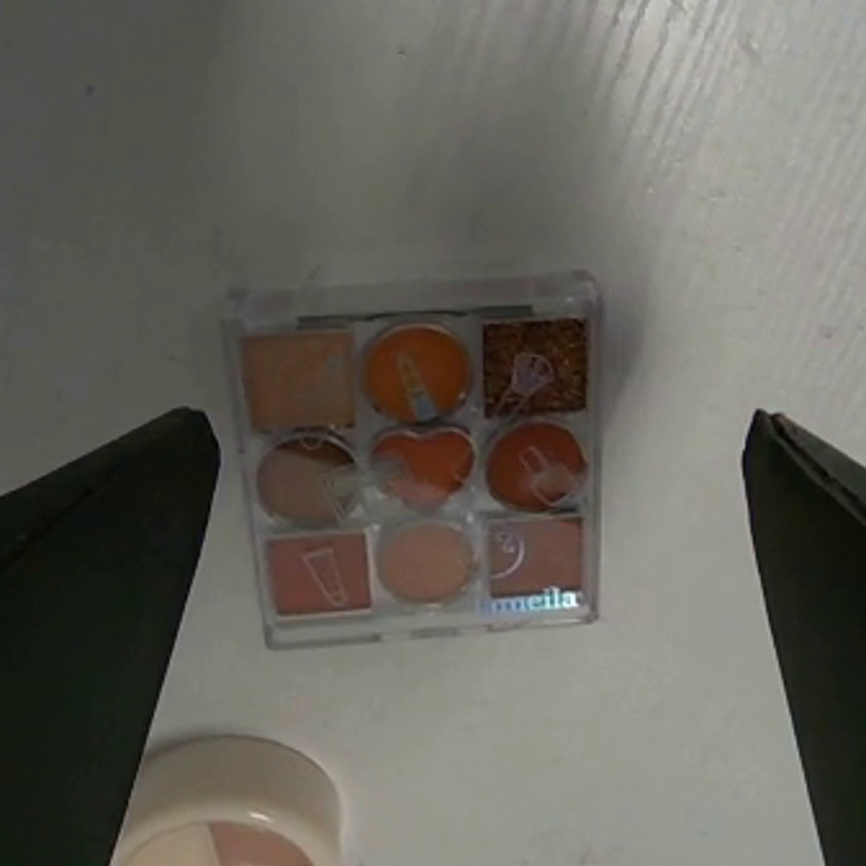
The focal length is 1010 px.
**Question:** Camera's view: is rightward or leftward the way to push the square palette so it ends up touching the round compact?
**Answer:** leftward

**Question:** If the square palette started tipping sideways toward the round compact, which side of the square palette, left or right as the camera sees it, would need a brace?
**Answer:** left

